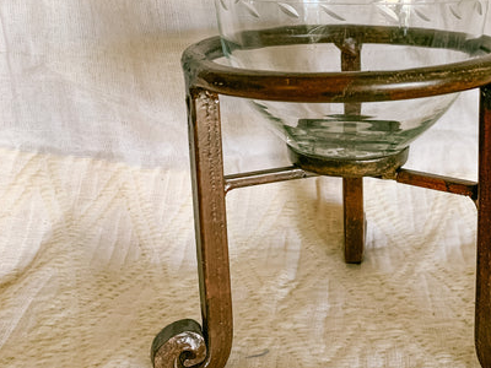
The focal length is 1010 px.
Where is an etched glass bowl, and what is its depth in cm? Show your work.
Location: (359, 30)
Endpoints: (221, 32), (476, 42)
Apparent span = sqrt((476 - 221)^2 + (42 - 32)^2) = 255 px
True span ≈ 12.7 cm
Distance from the camera = focal length * true span / apparent span = 1010 * 12.7 / 255 = 50.3 cm
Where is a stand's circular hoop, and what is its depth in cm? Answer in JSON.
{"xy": [349, 84], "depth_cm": 41.1}
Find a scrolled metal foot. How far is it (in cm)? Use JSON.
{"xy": [182, 357], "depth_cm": 45.2}
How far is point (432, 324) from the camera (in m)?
0.51
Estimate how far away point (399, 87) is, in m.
0.42
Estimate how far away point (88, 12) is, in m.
0.60
